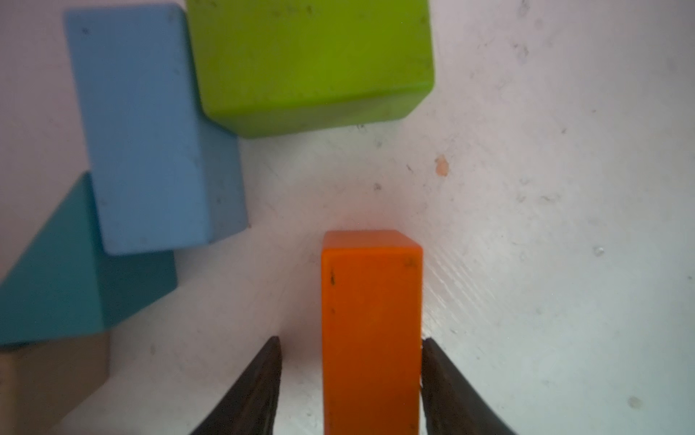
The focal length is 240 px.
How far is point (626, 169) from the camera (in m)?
0.098
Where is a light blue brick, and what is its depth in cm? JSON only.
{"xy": [163, 156], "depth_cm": 6.1}
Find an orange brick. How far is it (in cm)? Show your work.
Position in the image: (370, 309)
Edges: (322, 332), (420, 332)
Size in the image = 420 - 322 = 98 px
Actual size ≈ 2.8 cm
Depth = focal length × actual size / size in the image = 240 × 2.8 / 98 = 6.9 cm
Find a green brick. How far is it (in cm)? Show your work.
Position in the image: (305, 65)
Edges: (196, 68), (433, 68)
Size in the image = 433 - 196 = 237 px
Actual size ≈ 6.0 cm
Depth = focal length × actual size / size in the image = 240 × 6.0 / 237 = 6.1 cm
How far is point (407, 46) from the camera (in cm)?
6.2
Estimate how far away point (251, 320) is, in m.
0.095
